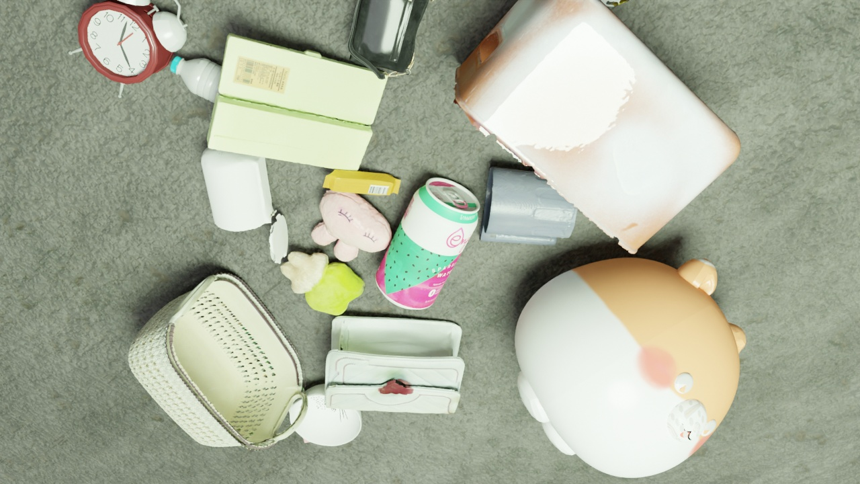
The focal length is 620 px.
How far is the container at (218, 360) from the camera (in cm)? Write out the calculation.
Edges: (170, 301), (281, 440)
Actual span ~ 25.5 cm
Span in pixels = sqrt((281 - 170)**2 + (440 - 301)**2) = 178 px
Distance from the camera = focal length * actual span / span in pixels = 620 * 25.5 / 178 = 88.8 cm
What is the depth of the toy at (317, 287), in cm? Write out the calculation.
Edges: (289, 253), (347, 307)
Actual span ~ 11.2 cm
Span in pixels = sqrt((347 - 289)**2 + (307 - 253)**2) = 79 px
Distance from the camera = focal length * actual span / span in pixels = 620 * 11.2 / 79 = 87.9 cm
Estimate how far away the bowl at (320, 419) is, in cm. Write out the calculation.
Edges: (289, 415), (361, 415)
Actual span ~ 11.7 cm
Span in pixels = 361 - 289 = 72 px
Distance from the camera = focal length * actual span / span in pixels = 620 * 11.7 / 72 = 100.8 cm
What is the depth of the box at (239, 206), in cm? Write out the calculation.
Edges: (238, 154), (276, 264)
Actual span ~ 15.0 cm
Span in pixels = sqrt((276 - 238)**2 + (264 - 154)**2) = 116 px
Distance from the camera = focal length * actual span / span in pixels = 620 * 15.0 / 116 = 80.2 cm
